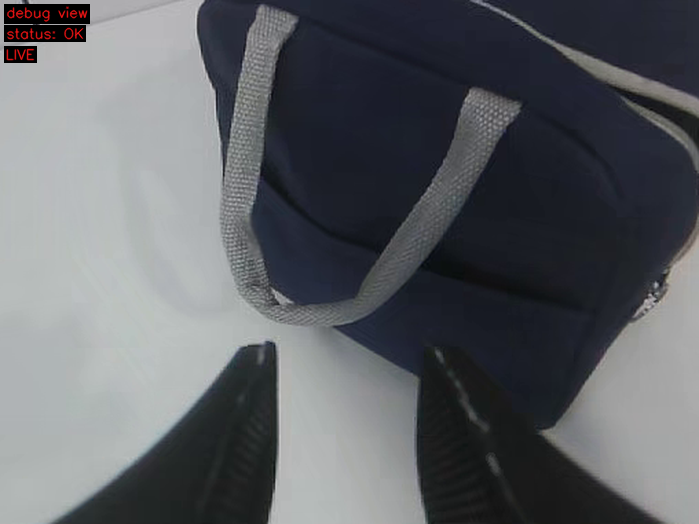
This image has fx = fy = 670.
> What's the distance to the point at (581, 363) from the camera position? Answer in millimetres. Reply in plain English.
By my estimate, the point at (581, 363) is 312 millimeters from the camera.
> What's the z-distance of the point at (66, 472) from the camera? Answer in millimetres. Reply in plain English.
Measured from the camera, the point at (66, 472) is 355 millimeters away.
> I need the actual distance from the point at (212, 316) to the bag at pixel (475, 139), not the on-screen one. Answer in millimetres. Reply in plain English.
Measured point to point, the point at (212, 316) and the bag at pixel (475, 139) are 234 millimeters apart.
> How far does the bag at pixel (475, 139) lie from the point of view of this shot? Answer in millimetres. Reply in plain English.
The z-distance from the camera to the bag at pixel (475, 139) is 219 millimeters.
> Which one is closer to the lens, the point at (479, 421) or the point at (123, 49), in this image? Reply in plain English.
Of the point at (479, 421) and the point at (123, 49), nearest the camera position is the point at (479, 421).
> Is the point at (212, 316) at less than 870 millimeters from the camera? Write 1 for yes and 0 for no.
1
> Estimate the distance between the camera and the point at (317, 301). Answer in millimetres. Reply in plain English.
The camera sees the point at (317, 301) at a depth of 365 millimeters.
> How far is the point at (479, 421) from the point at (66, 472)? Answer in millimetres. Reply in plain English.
The distance of the point at (479, 421) from the point at (66, 472) is about 321 millimeters.
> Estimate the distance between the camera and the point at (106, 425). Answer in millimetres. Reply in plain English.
From the viewpoint of this photo, the point at (106, 425) is 368 millimeters away.
